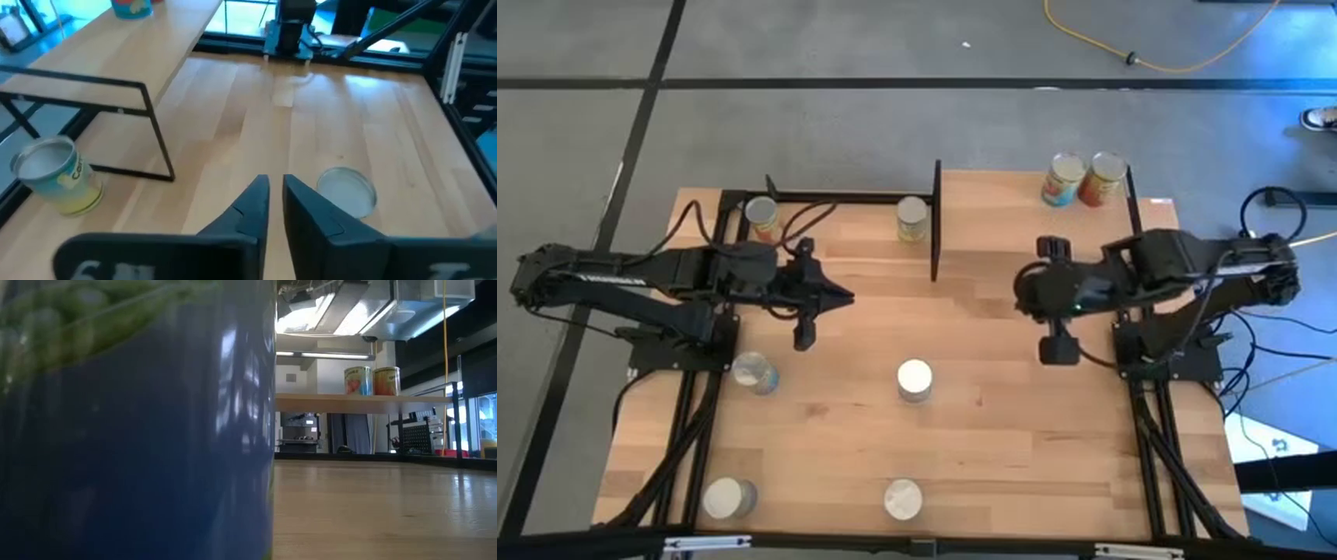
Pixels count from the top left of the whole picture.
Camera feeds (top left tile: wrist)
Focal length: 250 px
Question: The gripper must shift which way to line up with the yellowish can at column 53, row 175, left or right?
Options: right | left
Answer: left

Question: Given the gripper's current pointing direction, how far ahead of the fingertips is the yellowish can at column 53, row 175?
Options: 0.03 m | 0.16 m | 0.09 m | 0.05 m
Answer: 0.16 m

